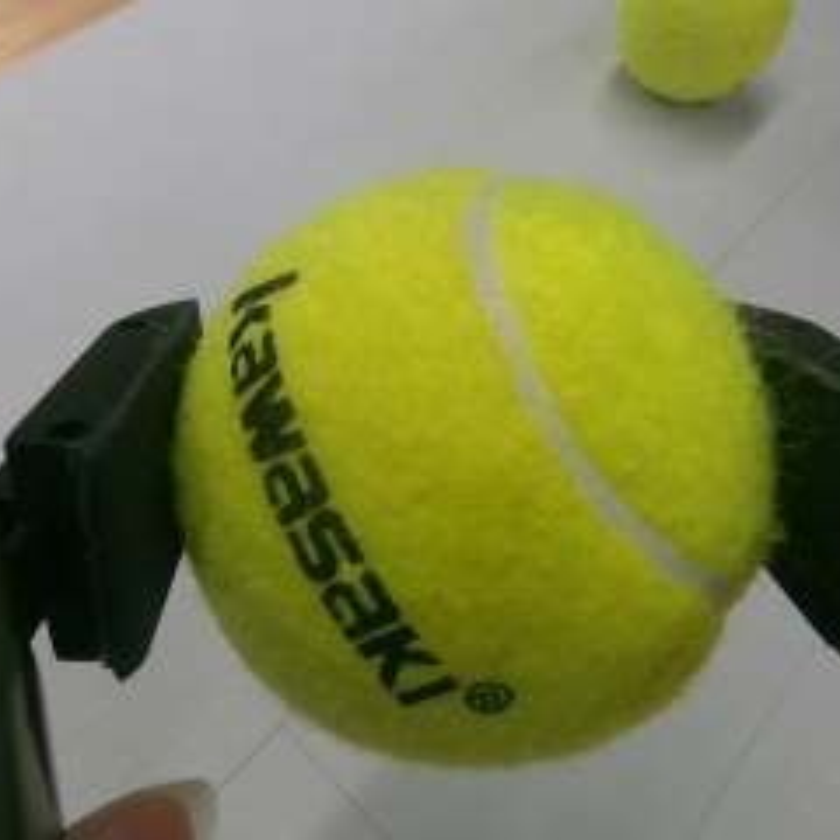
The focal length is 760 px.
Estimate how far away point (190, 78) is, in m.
0.34
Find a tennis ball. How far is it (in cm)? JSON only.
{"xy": [474, 442], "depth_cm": 7.2}
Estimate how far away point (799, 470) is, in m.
0.09
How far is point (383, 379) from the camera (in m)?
0.07
